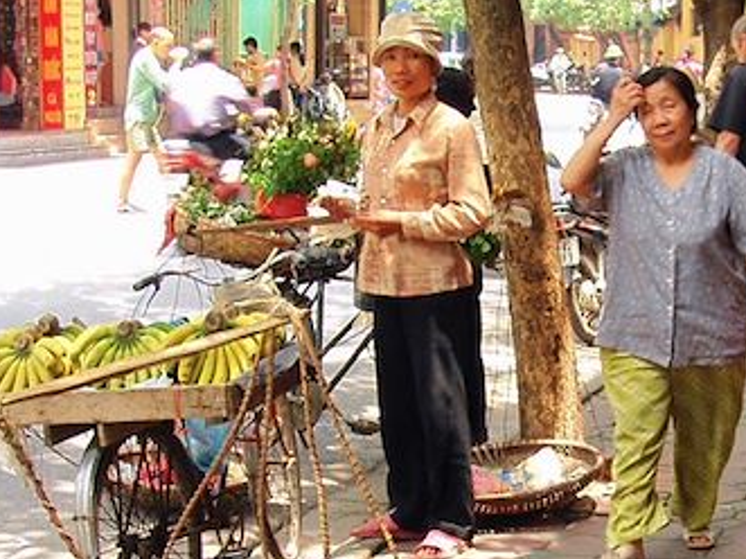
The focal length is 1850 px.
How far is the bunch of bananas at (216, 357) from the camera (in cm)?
548.0
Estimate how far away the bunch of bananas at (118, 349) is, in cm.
536.7
